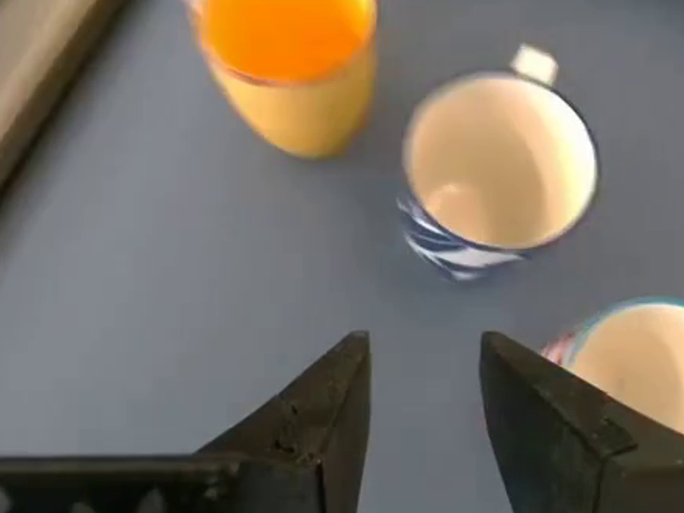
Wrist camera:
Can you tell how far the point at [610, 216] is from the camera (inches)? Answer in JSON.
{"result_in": 12.1}
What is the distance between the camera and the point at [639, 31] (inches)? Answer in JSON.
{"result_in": 13.3}
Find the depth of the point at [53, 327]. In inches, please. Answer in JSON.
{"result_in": 12.3}
